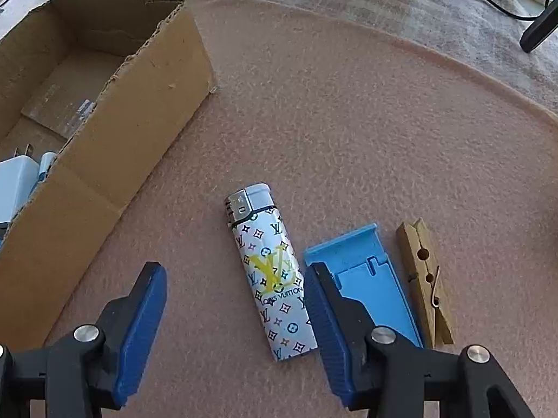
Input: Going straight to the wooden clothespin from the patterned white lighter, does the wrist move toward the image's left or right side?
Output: right
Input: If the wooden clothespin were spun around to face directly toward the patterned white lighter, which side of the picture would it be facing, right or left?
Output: left
